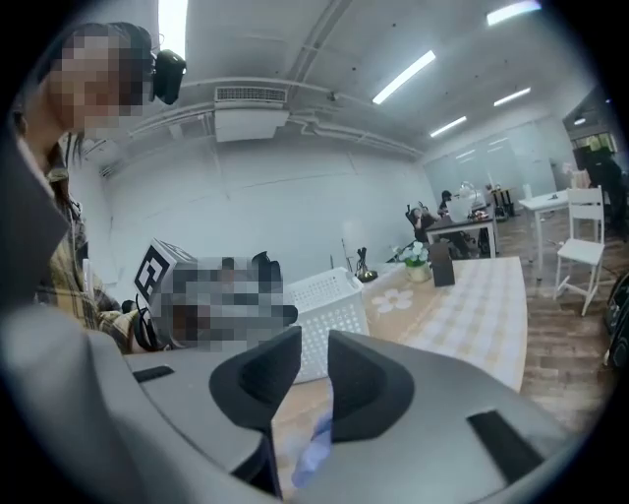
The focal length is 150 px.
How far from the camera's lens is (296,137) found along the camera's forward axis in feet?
7.441

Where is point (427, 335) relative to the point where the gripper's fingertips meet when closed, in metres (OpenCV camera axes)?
(0.307, 0.172, 0.200)

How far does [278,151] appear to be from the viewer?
2102 millimetres

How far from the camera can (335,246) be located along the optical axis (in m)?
2.396

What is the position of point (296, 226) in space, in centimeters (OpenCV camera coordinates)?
(-26.2, -34.5, 213.1)

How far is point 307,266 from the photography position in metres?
2.145

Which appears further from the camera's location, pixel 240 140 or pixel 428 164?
pixel 428 164

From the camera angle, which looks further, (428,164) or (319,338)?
(428,164)

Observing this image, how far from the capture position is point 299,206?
2181mm

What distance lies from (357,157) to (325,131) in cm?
113.9

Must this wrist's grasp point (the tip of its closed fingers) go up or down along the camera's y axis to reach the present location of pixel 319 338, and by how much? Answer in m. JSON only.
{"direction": "down", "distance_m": 0.136}

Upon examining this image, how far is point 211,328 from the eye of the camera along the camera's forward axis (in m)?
0.113

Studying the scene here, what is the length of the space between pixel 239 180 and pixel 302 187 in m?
0.945

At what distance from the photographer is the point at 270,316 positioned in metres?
0.129

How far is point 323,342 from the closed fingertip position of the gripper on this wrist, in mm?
240

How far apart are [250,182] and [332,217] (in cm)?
138.3

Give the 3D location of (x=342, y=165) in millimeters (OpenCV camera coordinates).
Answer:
(558, -1675, 2671)

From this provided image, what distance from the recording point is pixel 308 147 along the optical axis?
2.359 m

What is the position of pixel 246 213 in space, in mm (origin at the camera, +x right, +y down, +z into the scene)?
(-904, -497, 1836)

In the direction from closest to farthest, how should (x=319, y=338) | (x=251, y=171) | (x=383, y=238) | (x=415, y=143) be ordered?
1. (x=319, y=338)
2. (x=251, y=171)
3. (x=383, y=238)
4. (x=415, y=143)

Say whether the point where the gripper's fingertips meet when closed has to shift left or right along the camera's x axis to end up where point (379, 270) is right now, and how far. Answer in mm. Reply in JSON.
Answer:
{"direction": "right", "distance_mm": 444}

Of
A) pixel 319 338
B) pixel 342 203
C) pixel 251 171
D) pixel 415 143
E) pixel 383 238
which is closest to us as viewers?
pixel 319 338

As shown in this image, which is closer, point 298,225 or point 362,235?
point 298,225

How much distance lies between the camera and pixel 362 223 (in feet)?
8.885

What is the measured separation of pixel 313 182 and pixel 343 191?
2.034 feet

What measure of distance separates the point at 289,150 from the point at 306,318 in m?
2.668

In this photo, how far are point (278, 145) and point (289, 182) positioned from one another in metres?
0.721
